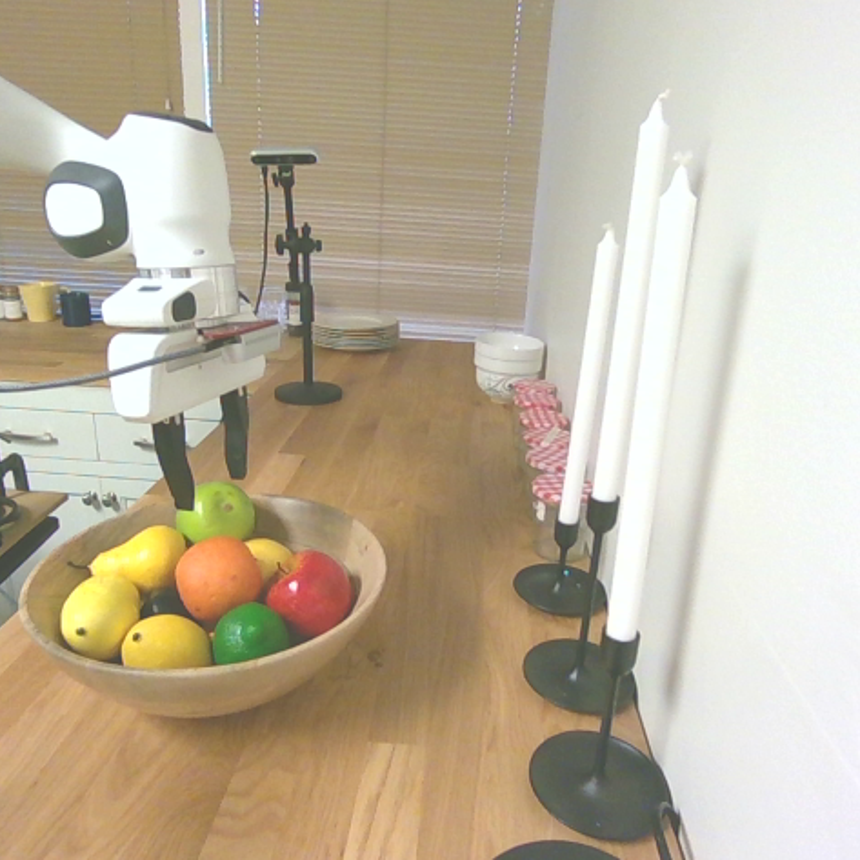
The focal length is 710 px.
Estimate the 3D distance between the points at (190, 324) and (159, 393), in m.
0.067
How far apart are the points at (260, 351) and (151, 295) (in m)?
0.170
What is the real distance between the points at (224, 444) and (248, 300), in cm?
15.2
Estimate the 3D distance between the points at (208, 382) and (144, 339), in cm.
9.3
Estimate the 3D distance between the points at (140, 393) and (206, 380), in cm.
8.5
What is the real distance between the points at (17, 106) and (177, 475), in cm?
41.7
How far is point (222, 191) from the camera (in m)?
0.617
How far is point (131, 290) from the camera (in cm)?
60.4
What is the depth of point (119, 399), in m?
0.584
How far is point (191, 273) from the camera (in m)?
0.608
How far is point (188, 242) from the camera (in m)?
0.604
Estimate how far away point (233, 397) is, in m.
0.714
